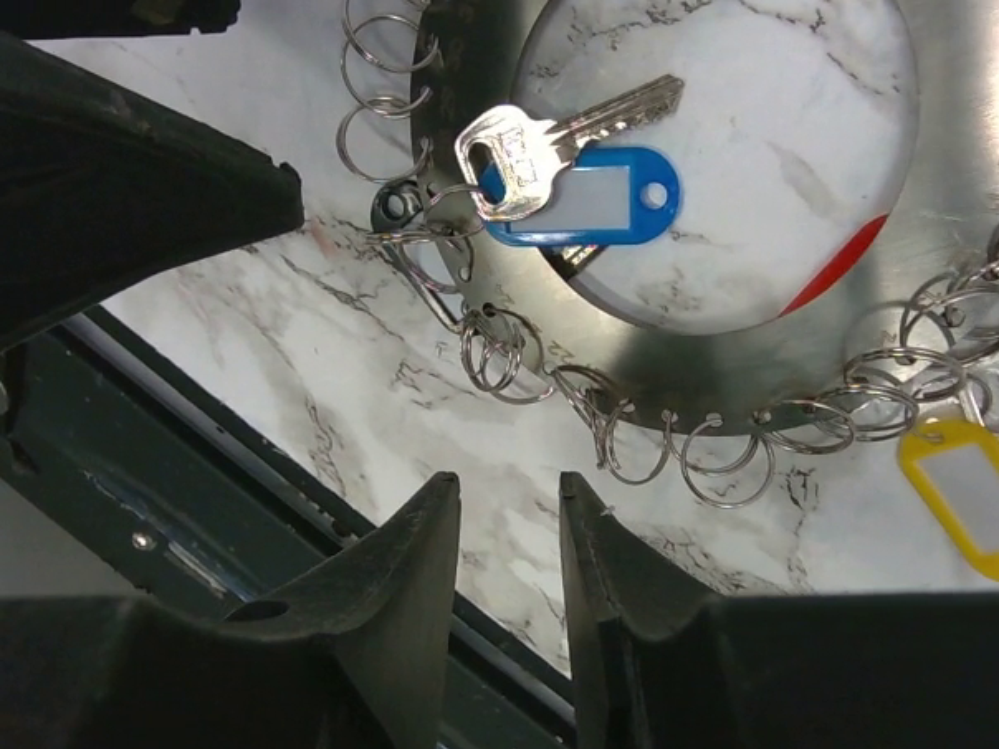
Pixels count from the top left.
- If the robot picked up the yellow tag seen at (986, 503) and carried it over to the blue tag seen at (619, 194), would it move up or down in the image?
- up
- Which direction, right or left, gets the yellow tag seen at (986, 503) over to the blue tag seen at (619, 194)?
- left
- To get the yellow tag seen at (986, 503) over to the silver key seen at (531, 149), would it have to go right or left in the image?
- left
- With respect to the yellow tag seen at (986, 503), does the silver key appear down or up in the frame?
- up
